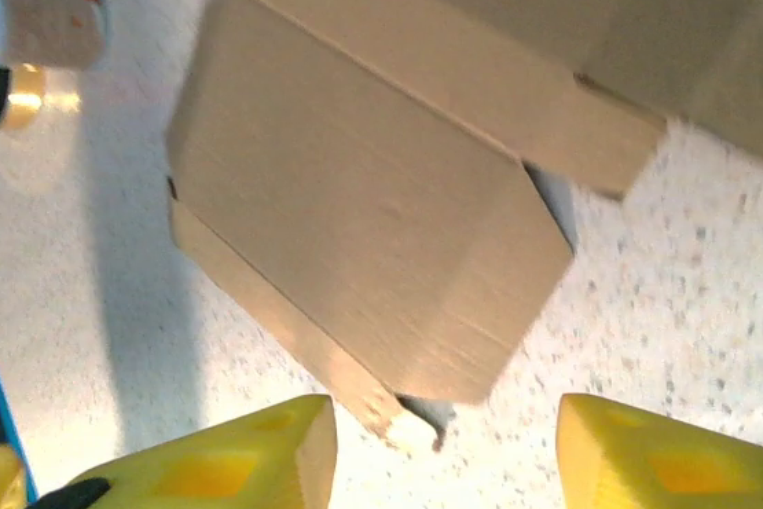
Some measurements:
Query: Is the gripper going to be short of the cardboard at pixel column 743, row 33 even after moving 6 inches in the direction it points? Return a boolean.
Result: false
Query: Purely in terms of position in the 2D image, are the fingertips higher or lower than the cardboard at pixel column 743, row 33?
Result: lower
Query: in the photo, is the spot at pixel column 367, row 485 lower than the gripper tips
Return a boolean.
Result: true
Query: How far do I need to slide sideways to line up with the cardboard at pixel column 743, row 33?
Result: 3.7 inches to the right
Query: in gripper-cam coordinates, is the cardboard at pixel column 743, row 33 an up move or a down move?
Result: up
